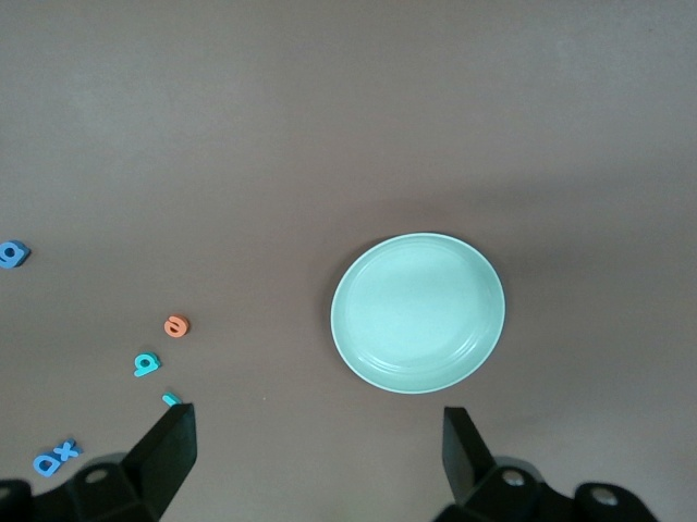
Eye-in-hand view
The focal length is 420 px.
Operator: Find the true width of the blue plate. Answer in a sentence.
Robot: The breadth of the blue plate is about 197 mm.
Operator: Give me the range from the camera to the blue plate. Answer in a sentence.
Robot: The picture puts the blue plate at a depth of 495 mm.
